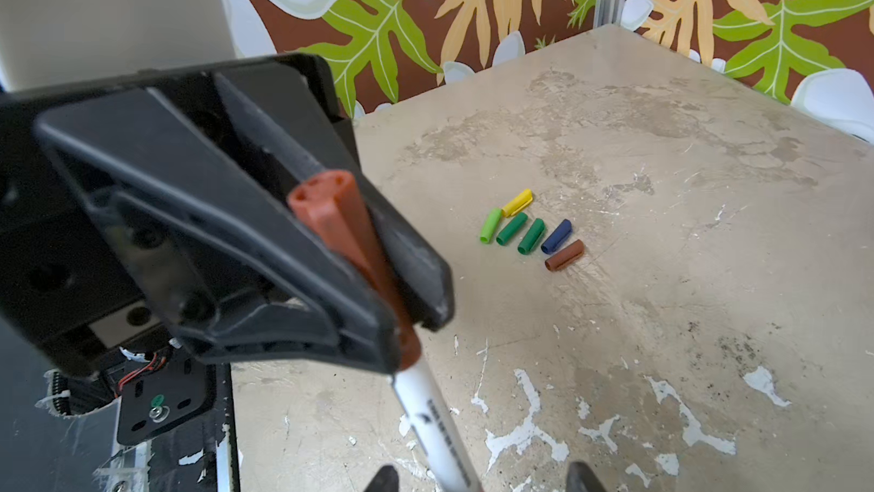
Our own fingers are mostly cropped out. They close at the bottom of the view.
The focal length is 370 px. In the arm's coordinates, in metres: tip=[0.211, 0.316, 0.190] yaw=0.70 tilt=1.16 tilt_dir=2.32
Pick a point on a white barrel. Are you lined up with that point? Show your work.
White barrel: pixel (449, 461)
Spot straight below the gripper: (475, 485)
Gap right in the image ≈ -0.005 m
Gap up in the image ≈ 0.005 m
Image right, in the arm's axes = (cos(yaw), sin(yaw)) = (cos(0.70), sin(0.70)) = (0.765, 0.644)
Image up, in the arm's axes = (-sin(yaw), cos(yaw)) = (-0.644, 0.765)
Move = gap right × image right + gap up × image up = -0.005 × (0.765, 0.644) + 0.005 × (-0.644, 0.765) = (-0.007, 0.001) m
Goal = tip + move = (0.211, 0.316) + (-0.007, 0.001) = (0.204, 0.317) m
Distance to move = √((-0.007)² + 0.001²) = 0.007 m
Lined up (within 0.02 m)? 0.007 < 0.02, so yes
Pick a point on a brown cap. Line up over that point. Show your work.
Brown cap: pixel (349, 235)
Spot straight below the gripper: (475, 485)
Gap right in the image ≈ -0.017 m
Gap up in the image ≈ 0.028 m
Image right, in the arm's axes = (cos(yaw), sin(yaw)) = (cos(0.70), sin(0.70)) = (0.765, 0.644)
Image up, in the arm's axes = (-sin(yaw), cos(yaw)) = (-0.644, 0.765)
Move = gap right × image right + gap up × image up = -0.017 × (0.765, 0.644) + 0.028 × (-0.644, 0.765) = (-0.031, 0.010) m
Goal = tip + move = (0.211, 0.316) + (-0.031, 0.010) = (0.180, 0.326) m
Distance to move = √((-0.031)² + 0.010²) = 0.033 m
Lined up already (within 0.02 m)? 0.033 ≥ 0.02, so no
